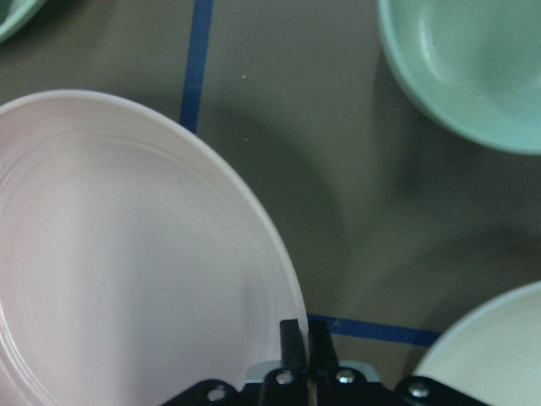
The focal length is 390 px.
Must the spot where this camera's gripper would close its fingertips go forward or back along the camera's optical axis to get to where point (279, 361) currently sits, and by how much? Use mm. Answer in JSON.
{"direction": "back", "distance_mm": 23}

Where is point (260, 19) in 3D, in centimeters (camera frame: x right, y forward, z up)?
(-0.7, 21.7, 10.1)

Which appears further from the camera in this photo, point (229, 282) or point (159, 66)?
point (159, 66)

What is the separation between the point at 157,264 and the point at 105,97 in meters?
0.077

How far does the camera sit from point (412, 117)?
22.2cm

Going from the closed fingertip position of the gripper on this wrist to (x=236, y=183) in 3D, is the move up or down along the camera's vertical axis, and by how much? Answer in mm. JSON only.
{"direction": "up", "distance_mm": 66}

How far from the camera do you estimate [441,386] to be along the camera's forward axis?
107 millimetres

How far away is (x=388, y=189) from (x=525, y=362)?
13.0 centimetres

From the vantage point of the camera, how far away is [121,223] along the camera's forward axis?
18.3 cm

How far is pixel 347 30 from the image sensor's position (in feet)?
0.709

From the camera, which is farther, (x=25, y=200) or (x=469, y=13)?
(x=469, y=13)

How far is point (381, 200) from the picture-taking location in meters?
0.227

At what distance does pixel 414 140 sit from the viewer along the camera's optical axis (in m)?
0.223

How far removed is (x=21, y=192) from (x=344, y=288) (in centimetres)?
17.8

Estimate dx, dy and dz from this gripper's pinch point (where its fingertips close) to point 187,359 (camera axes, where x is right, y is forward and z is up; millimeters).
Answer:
(-54, 30, -18)

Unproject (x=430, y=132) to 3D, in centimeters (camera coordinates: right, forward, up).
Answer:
(8.9, 22.2, 4.0)

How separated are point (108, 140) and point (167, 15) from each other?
9.2 centimetres

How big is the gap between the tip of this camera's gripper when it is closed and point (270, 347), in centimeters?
1.7

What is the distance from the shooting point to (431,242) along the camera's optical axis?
0.229m

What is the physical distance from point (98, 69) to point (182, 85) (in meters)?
0.048

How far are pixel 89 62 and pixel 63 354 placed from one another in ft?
0.525

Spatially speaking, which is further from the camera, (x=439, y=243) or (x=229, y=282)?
(x=439, y=243)

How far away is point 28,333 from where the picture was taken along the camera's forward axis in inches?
7.87

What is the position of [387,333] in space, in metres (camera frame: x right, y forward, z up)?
(0.068, 0.234, -0.079)

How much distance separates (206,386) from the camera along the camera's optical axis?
10.6cm
